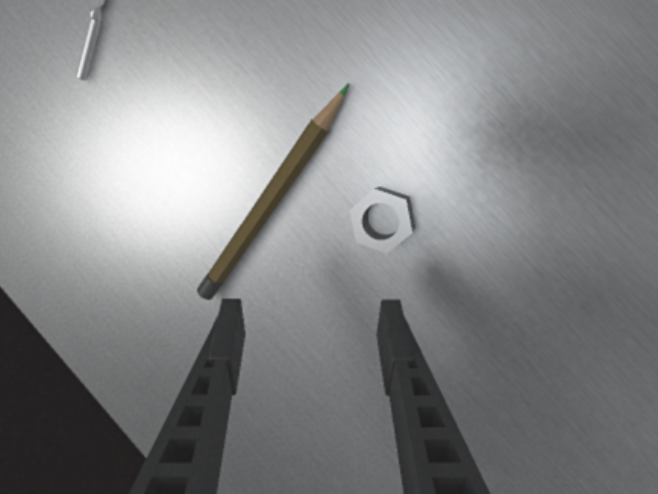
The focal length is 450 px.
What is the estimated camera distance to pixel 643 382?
0.195m

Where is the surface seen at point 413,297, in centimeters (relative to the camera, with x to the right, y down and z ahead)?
(4.0, 2.5, 21.7)

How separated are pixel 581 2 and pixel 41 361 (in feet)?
1.692

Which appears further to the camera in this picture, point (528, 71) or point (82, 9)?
point (82, 9)

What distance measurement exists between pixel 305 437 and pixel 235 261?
0.357 ft

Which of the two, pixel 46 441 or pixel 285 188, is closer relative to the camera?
pixel 285 188

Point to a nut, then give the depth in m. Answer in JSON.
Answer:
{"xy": [369, 232], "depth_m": 0.206}

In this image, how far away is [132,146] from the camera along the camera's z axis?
244 mm

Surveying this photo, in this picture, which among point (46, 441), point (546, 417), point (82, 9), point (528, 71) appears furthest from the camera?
point (46, 441)

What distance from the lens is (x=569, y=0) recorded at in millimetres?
174

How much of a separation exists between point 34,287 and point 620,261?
33.3 cm

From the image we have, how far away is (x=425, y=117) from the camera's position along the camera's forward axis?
198 mm

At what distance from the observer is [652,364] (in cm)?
19.3

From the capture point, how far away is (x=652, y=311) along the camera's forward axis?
189mm

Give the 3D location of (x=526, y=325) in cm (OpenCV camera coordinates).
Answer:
(8.9, 3.5, 20.4)

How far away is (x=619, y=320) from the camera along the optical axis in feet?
0.633

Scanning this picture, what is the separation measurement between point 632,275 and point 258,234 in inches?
6.66

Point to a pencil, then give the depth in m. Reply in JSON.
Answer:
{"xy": [270, 196], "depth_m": 0.216}

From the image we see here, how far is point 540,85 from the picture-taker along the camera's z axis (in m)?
0.183
